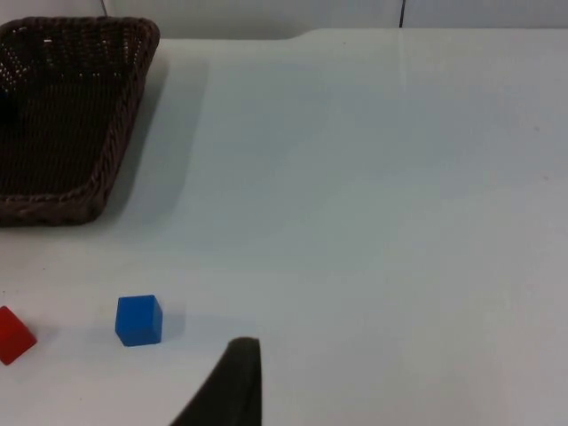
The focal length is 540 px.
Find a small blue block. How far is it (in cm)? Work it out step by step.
Pixel: (138, 312)
Endpoints: (138, 295), (138, 344)
Size in pixels = 344 - 295 = 49 px
Physical size: about 3.8 cm
Depth = focal length * physical size / size in pixels = 540 * 3.8 / 49 = 41.9 cm
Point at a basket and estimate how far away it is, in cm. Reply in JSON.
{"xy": [74, 71], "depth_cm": 66.1}
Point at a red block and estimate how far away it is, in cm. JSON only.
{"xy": [16, 339], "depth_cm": 42.1}
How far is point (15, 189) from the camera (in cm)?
54.5
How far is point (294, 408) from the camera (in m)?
0.396
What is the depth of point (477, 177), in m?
0.539
